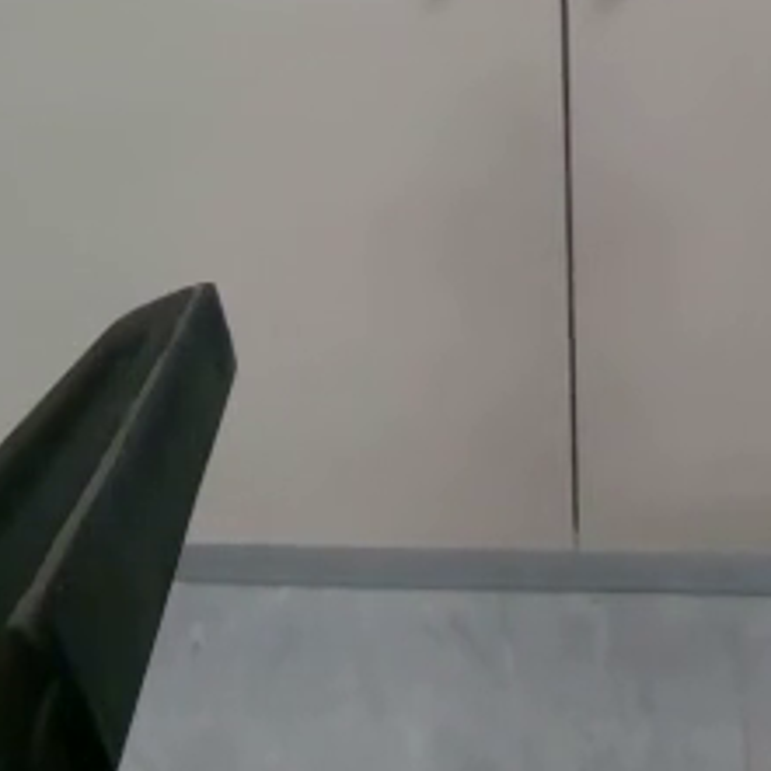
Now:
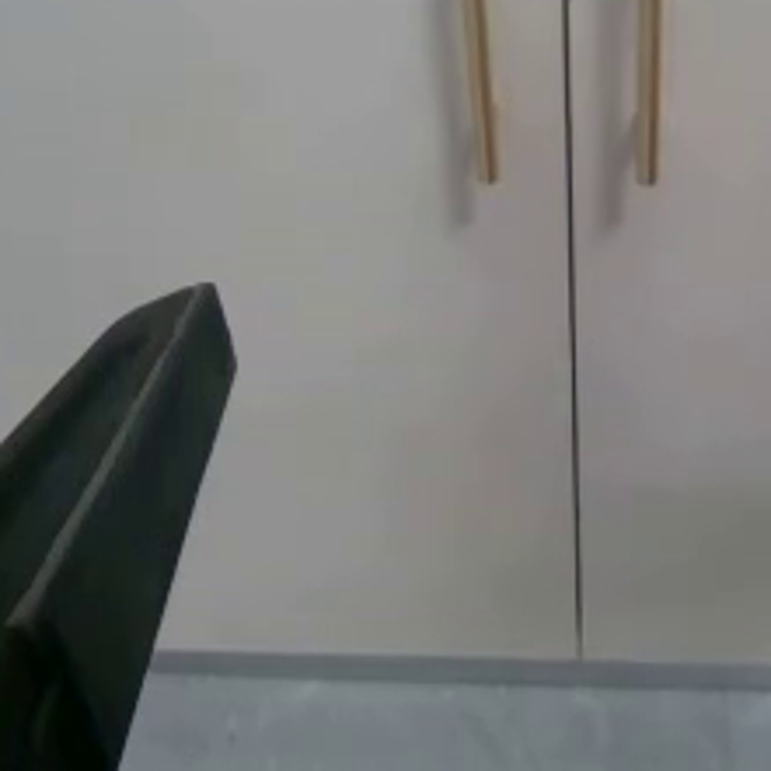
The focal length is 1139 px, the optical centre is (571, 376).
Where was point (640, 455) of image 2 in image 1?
[644, 294]
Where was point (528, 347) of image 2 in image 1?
[517, 156]
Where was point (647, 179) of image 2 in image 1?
out of view
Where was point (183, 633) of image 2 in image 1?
hidden
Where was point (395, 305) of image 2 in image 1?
[366, 104]
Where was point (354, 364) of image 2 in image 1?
[320, 181]
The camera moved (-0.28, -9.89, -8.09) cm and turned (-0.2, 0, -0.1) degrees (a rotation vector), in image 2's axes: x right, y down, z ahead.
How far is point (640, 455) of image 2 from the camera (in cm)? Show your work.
In image 1: (644, 294)
Lens distortion: small
Corrected for the turn = (644, 294) rotated by (0.2, 0, 0.1) degrees = (644, 290)
Disparity in y = 290 - 455 = -165 px
Pixels from centre = 290 - 376 = -86 px
Depth = (focal length * move down - pixels from centre * move ahead) / disparity = (1139 * (-9.89) - (-86) * (-8.09)) / (-165) = (-11264.71 - 695.74) / (-165) = -11960.45 / (-165) = 72.5 cm
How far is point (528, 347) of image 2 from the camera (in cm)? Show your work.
In image 1: (517, 156)
Lens distortion: small
Corrected for the turn = (517, 156) rotated by (0.2, 0, 0.1) degrees = (517, 152)
Disparity in y = 152 - 347 = -195 px
Pixels from centre = 152 - 376 = -224 px
Depth = (focal length * move down - pixels from centre * move ahead) / disparity = (1139 * (-9.89) - (-224) * (-8.09)) / (-195) = (-11264.71 - 1812.16) / (-195) = -13076.87 / (-195) = 67.1 cm
